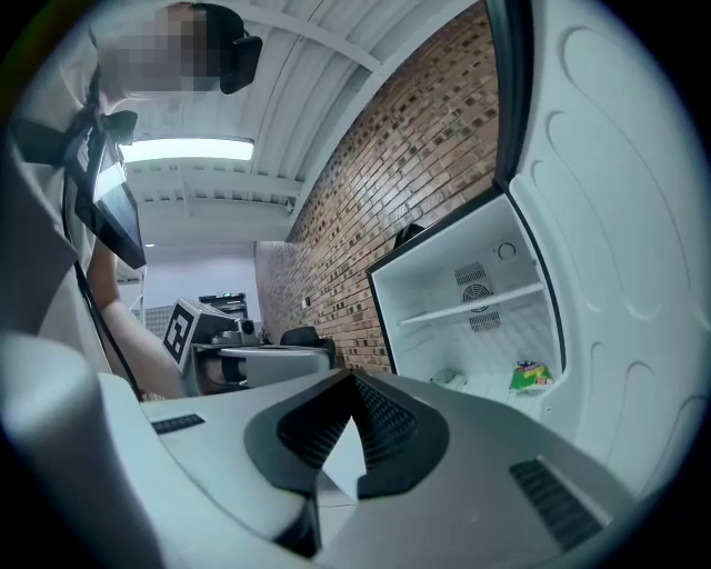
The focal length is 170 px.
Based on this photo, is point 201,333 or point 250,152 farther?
point 250,152

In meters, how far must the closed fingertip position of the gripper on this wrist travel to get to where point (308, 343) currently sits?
1.222

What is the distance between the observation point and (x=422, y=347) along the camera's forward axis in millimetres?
440

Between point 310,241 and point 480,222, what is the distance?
154.4cm

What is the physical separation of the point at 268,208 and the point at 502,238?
101.79 inches

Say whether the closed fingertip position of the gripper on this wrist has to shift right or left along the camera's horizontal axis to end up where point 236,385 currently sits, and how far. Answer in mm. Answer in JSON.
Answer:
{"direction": "left", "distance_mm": 100}

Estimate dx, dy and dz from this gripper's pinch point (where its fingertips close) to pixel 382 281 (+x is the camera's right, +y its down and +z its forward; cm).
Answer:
(9.7, -6.1, 34.2)

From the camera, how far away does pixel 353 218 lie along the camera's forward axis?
1066mm

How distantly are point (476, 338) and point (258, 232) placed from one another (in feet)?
8.648

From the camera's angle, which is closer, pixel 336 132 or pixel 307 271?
pixel 336 132

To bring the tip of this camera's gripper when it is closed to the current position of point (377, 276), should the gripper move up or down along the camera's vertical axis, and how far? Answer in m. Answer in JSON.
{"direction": "up", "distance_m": 0.075}

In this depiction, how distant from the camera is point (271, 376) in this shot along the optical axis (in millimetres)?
124

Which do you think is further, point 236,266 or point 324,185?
point 236,266

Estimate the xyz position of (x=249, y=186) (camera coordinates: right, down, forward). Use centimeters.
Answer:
(-122.2, -120.5, 170.8)

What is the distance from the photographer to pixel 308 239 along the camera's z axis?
166.9 cm

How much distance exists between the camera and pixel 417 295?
1.599 ft

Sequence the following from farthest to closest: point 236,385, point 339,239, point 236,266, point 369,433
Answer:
point 236,266
point 339,239
point 236,385
point 369,433

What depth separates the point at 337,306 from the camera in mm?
1313

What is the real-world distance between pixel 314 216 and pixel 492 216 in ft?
4.918

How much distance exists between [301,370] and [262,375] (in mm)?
34

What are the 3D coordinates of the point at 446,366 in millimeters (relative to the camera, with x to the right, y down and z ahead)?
(318, 269, 478)

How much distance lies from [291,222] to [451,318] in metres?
2.256

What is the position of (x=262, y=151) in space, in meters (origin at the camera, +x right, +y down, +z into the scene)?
(-0.942, -1.448, 1.428)

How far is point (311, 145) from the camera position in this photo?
148.9cm

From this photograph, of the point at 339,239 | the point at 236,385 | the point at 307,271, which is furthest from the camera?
the point at 307,271

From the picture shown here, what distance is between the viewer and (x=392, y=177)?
2.547 ft

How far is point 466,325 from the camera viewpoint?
43.1 centimetres
